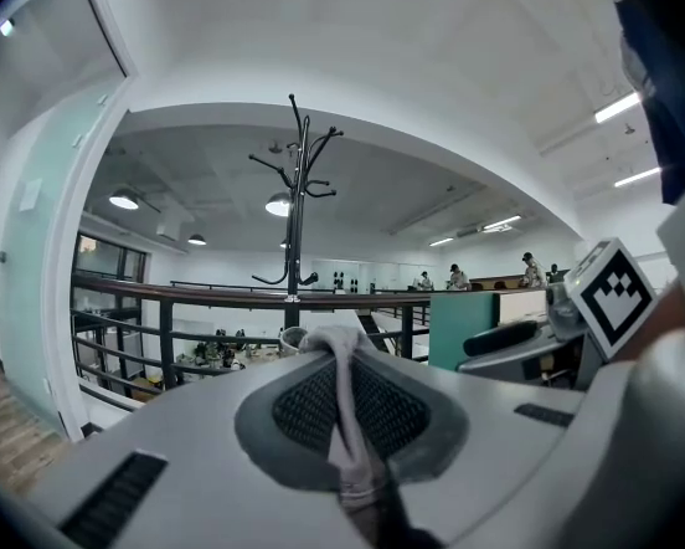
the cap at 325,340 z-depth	0.3 ft.
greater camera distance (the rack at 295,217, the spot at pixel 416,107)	The spot at pixel 416,107.
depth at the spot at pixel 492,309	4.0 ft.
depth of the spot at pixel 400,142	4.1 ft.
